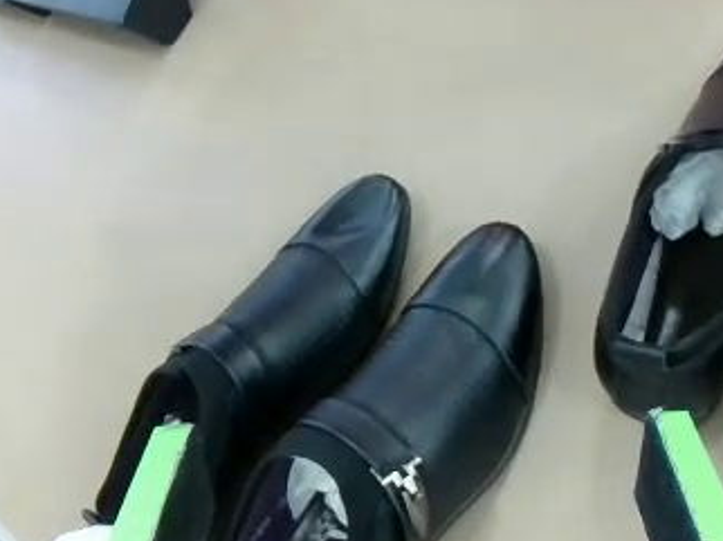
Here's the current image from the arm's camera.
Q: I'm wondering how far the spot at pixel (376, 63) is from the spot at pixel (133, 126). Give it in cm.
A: about 23.2cm
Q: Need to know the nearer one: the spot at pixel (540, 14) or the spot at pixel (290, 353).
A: the spot at pixel (290, 353)
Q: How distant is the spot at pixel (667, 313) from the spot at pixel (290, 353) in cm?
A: about 20.6cm
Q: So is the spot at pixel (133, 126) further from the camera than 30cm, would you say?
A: yes
